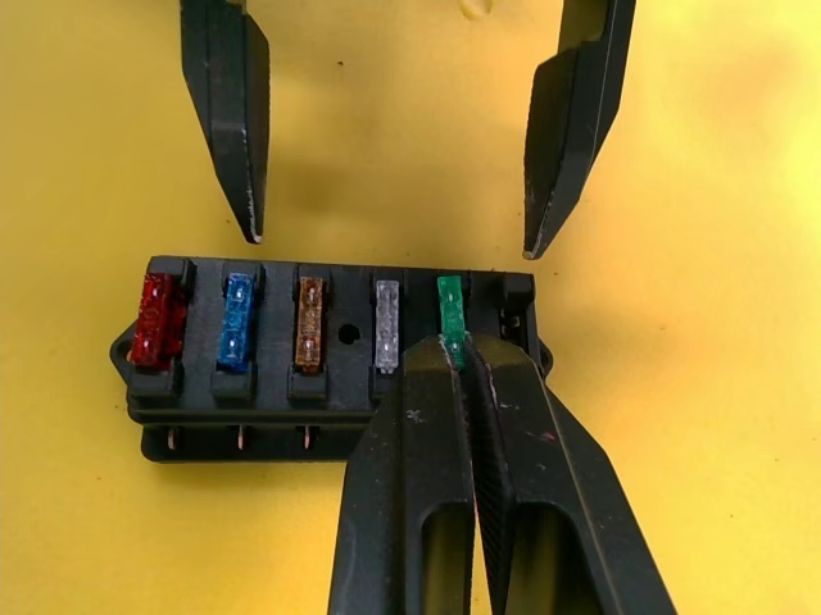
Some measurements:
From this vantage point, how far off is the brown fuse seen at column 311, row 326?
The distance between the lens and the brown fuse seen at column 311, row 326 is 10.6 cm.
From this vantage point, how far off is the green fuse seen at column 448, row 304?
The distance between the lens and the green fuse seen at column 448, row 304 is 11.2 cm.
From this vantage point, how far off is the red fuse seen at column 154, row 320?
The distance between the lens and the red fuse seen at column 154, row 320 is 10.0 cm.
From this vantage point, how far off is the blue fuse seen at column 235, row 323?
The distance between the lens and the blue fuse seen at column 235, row 323 is 10.3 cm.
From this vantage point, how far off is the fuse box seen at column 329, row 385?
The distance between the lens and the fuse box seen at column 329, row 385 is 10.8 cm.
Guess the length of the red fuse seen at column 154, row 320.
Taking its longest dimension, the red fuse seen at column 154, row 320 measures about 2.0 cm.
